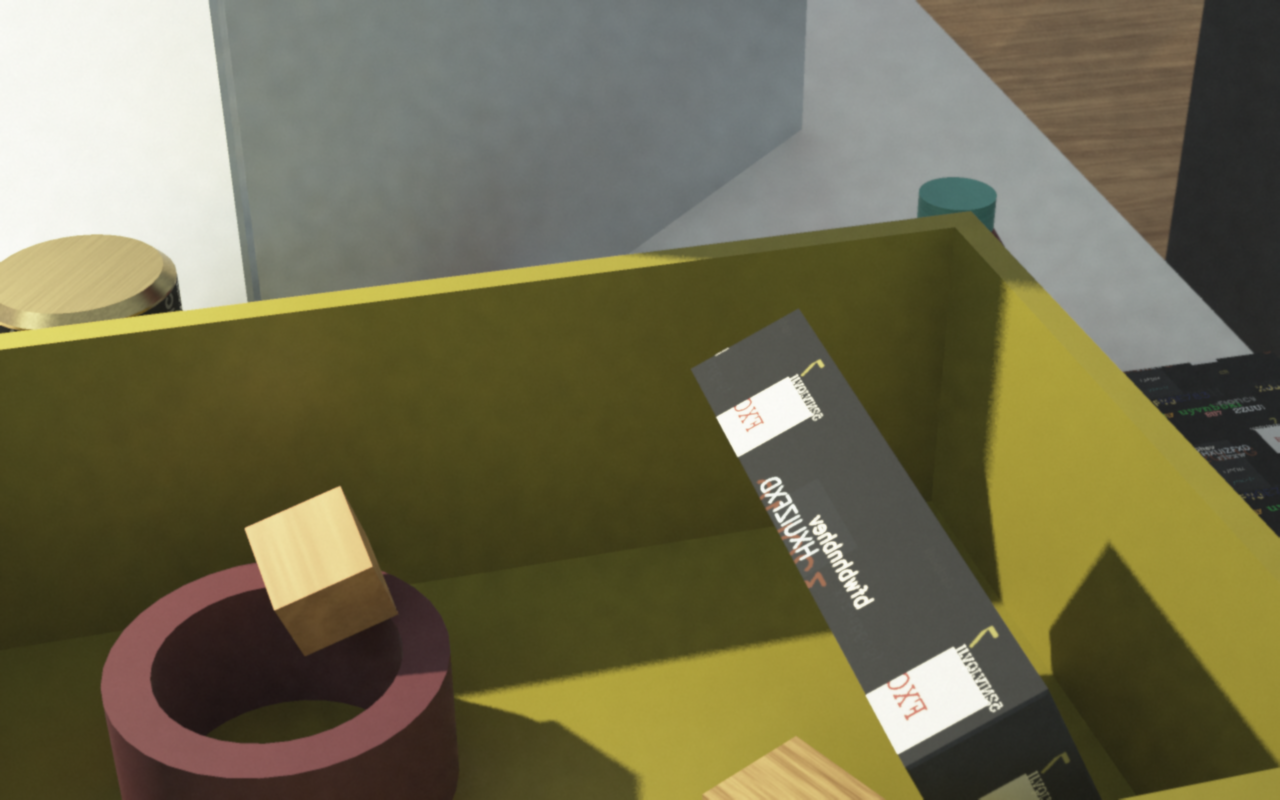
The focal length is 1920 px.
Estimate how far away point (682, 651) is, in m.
0.66
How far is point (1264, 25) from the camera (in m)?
1.27
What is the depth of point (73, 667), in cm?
65.7
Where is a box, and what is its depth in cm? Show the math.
Position in the image: (889, 578)
Edge pixels: (826, 620), (956, 550)
Size in pixels = sqrt((956 - 826)^2 + (620 - 550)^2) = 148 px
Real size: about 3.7 cm
Depth = focal length * real size / size in pixels = 1920 * 3.7 / 148 = 48.0 cm
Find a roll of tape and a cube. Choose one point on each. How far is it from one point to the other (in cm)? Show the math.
Roll of tape: pixel (255, 664), depth: about 62.9 cm
Cube: pixel (321, 571), depth: about 57.7 cm
Gap in the image plane: about 4.6 cm
Depth gap = 62.9 - 57.7 = 5.2 cm
Total distance = sqrt(gap in the image plane^2 + depth gap^2) = sqrt(4.6^2 + 5.2^2) = 6.9 cm
